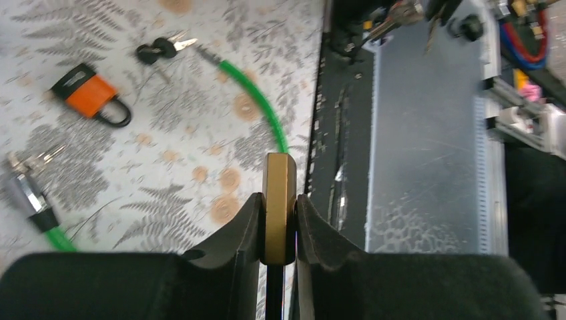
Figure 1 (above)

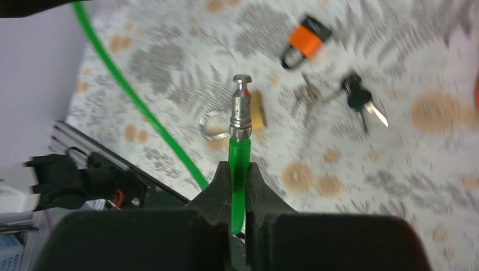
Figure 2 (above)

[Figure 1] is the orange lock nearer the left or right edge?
left
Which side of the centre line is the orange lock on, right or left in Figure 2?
right
